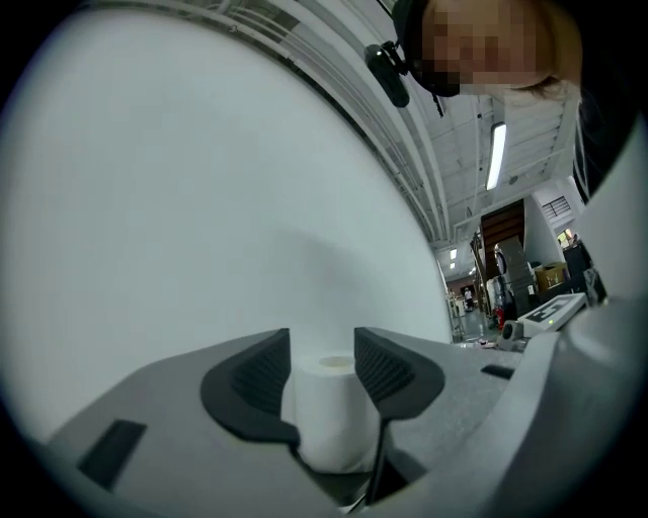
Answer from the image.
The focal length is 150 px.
**Range to pixel (286, 296)? Roughly is fine. Tell me briefly.**
By my estimate, pixel (286, 296) is 168 mm from the camera.

**How far into the scene is pixel (220, 182), counting from the camera? Roughly is fine. Answer in a sentence.**
From where the picture was taken, pixel (220, 182) is about 148 mm away.

**depth of pixel (211, 339)
Roughly is fine. Tell me briefly.**
Measured from the camera, pixel (211, 339) is 101 mm away.

**Estimate depth: pixel (279, 151). Roughly is fine. Tell me briefly.**
Pixel (279, 151) appears at a camera distance of 248 mm.

**Along the viewing direction, how far away is pixel (262, 244)? Roughly is fine. Tell me briefly.**
The depth of pixel (262, 244) is 169 mm.

**For this image, is pixel (423, 228) less than 5000 mm away from the camera? (yes/no)**
Yes.

